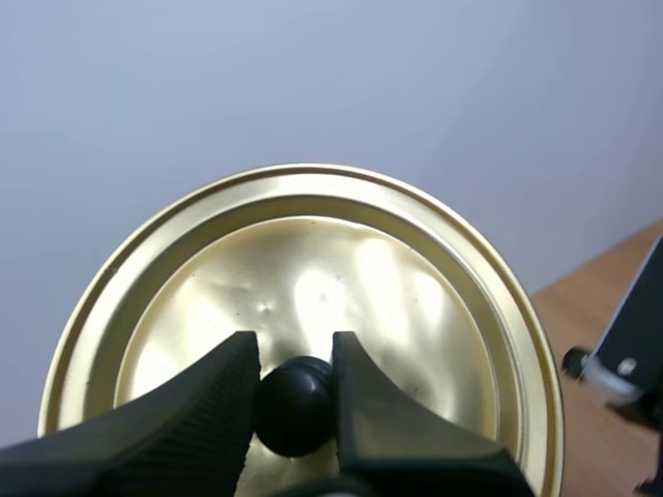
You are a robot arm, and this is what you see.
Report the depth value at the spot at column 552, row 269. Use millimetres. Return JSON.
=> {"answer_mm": 592}
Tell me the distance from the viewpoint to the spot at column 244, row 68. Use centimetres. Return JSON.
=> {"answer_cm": 31.4}
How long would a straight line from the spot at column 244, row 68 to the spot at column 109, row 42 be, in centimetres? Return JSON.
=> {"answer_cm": 9.3}
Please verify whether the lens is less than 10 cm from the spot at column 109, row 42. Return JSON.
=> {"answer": false}
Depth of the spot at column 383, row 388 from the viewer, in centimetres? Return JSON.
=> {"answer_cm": 8.3}
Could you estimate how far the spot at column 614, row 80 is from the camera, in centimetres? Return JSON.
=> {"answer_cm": 47.8}
